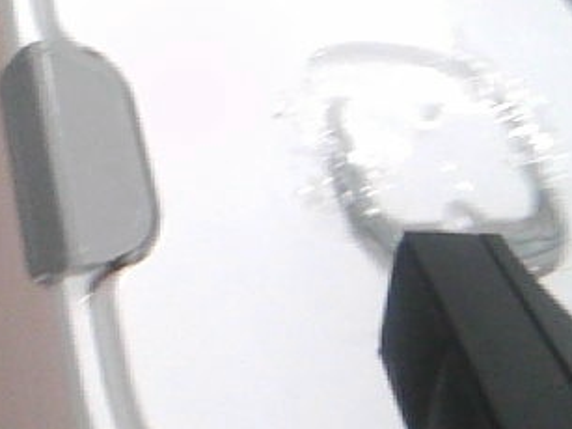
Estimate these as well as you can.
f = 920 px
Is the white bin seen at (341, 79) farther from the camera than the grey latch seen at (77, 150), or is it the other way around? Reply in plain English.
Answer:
Comparing the white bin seen at (341, 79) with the grey latch seen at (77, 150), the object at greater depth is the white bin.
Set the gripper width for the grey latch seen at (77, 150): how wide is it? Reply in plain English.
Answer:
From the image, the width of the grey latch seen at (77, 150) is estimated at 3.6 centimetres.
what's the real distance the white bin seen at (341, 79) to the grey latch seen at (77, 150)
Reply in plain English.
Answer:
The distance of the white bin seen at (341, 79) from the grey latch seen at (77, 150) is about 11.1 centimetres.
